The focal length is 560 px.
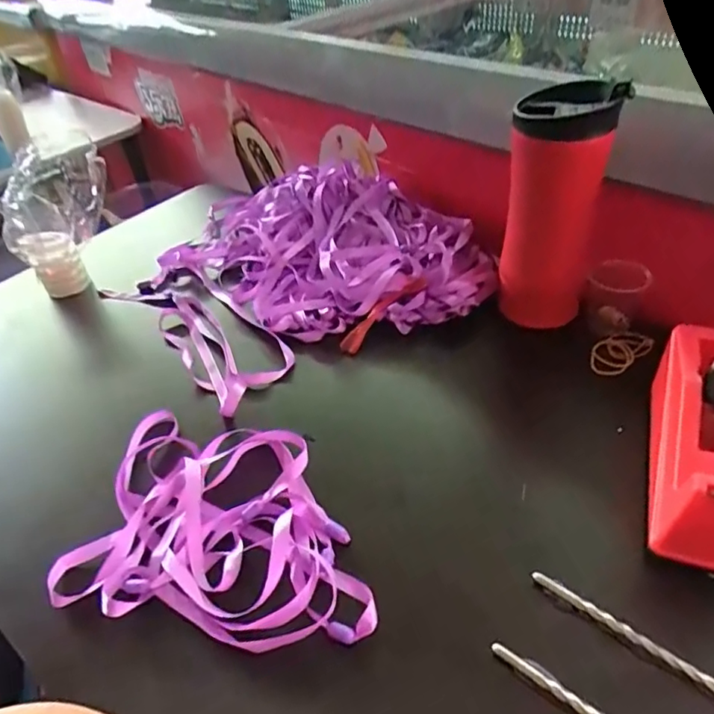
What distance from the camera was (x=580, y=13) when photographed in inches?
91.65

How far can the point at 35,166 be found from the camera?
0.580 metres

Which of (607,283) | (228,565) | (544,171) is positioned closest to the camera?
(228,565)

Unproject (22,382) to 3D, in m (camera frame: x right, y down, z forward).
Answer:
(-0.377, 0.029, 0.630)

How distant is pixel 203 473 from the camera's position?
399 millimetres

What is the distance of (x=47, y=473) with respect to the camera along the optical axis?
0.671m

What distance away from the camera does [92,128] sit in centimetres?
167.3

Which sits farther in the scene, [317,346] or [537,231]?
[317,346]

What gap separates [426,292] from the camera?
51.9 centimetres

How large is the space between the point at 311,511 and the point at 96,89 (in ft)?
5.135

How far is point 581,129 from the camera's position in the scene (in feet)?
1.343

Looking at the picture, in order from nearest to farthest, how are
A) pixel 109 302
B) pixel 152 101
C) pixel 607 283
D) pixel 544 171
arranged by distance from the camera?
1. pixel 544 171
2. pixel 607 283
3. pixel 109 302
4. pixel 152 101

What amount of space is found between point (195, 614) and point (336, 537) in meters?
0.096

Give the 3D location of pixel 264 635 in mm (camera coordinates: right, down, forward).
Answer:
(-53, 158, 316)

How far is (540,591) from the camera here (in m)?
0.330

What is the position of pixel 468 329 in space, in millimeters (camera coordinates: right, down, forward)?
(106, -26, 532)

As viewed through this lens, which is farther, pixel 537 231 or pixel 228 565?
pixel 537 231

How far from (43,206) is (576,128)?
0.529 m

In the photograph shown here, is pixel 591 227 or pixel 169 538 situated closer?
pixel 169 538

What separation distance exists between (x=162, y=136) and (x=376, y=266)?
2.986ft

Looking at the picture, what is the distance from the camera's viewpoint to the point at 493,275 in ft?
1.758

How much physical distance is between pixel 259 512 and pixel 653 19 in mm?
2701

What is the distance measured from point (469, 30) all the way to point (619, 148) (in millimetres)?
1160
